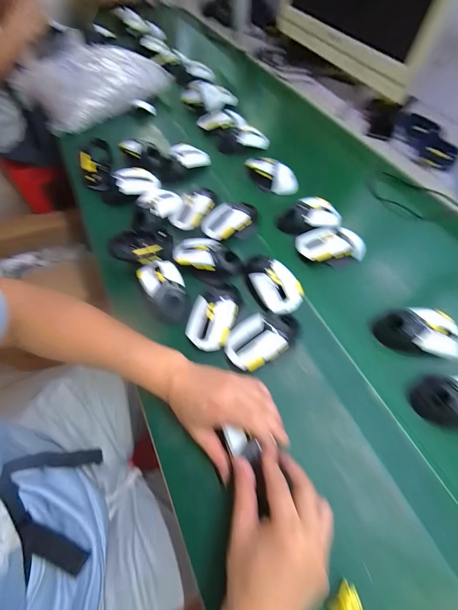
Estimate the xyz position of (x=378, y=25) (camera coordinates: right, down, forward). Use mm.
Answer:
(606, -1139, 1020)

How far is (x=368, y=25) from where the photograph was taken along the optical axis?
1.014m

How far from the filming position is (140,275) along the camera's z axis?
1.350ft

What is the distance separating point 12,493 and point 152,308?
0.274 metres

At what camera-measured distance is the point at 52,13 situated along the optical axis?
145.5cm

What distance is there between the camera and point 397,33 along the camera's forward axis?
106.9 cm

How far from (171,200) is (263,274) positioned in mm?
257

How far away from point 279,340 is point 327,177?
2.802ft

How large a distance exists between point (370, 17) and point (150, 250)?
1.340 meters

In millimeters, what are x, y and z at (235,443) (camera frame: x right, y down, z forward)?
(7, 162, 292)

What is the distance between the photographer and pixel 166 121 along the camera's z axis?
2.268 feet

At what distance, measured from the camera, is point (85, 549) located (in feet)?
0.961

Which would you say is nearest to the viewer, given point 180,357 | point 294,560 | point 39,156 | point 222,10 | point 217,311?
point 294,560

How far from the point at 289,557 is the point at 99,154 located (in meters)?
0.745

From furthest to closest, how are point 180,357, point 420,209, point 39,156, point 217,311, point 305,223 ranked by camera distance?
point 39,156
point 420,209
point 305,223
point 217,311
point 180,357

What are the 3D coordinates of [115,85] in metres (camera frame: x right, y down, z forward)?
(-0.309, -0.598, 0.682)

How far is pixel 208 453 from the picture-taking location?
11.68 inches

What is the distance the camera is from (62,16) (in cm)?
138.4

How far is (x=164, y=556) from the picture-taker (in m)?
0.346

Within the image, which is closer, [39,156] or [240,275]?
[240,275]

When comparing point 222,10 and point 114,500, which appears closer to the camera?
point 114,500

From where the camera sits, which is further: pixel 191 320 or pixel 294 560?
pixel 191 320

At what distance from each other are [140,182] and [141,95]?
362 millimetres
